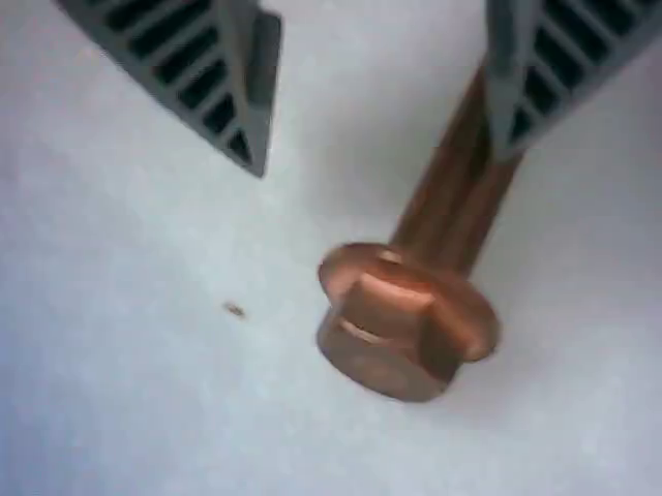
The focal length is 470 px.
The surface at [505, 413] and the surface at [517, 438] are 0.5 inches apart.
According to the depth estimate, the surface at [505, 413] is 6.7 inches from the camera.
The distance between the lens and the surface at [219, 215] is 6.0 inches.
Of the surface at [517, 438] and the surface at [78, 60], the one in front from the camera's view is the surface at [78, 60].
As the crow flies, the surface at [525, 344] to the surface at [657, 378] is 1.8 inches.
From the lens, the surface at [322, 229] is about 5.9 inches away.
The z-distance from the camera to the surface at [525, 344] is 6.3 inches.
